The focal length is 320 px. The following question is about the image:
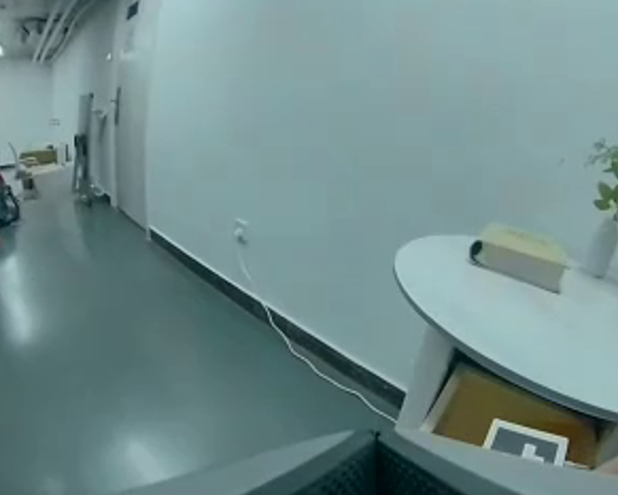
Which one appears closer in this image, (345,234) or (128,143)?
(345,234)

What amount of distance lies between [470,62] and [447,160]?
27.6cm

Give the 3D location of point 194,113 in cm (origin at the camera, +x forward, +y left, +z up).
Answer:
(172.1, 64.1, 73.6)

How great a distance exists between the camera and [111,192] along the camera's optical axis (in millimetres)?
3086

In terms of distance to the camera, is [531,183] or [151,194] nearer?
[531,183]

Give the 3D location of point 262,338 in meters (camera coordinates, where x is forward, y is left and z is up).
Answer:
(1.471, 0.225, -0.422)

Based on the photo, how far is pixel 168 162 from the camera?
2.025 m

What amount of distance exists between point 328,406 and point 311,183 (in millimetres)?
842

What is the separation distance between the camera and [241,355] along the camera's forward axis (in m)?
1.348

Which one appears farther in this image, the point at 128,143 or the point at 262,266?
the point at 128,143

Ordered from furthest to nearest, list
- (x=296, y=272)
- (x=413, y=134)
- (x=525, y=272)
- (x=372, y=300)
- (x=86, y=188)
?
1. (x=86, y=188)
2. (x=296, y=272)
3. (x=372, y=300)
4. (x=413, y=134)
5. (x=525, y=272)

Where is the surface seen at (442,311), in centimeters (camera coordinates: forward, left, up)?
(33.0, -14.8, -7.0)

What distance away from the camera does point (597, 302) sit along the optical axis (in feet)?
1.267

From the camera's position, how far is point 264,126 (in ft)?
4.369

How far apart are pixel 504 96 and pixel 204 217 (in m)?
1.554

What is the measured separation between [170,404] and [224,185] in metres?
1.025

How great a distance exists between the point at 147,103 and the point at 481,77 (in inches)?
87.82

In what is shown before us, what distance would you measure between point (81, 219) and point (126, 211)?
414 mm

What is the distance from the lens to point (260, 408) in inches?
42.73

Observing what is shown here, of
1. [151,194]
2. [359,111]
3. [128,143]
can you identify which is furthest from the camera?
[128,143]

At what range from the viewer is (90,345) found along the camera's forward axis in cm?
128.1

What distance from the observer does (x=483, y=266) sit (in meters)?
0.470

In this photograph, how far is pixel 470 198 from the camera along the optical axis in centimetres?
80.3
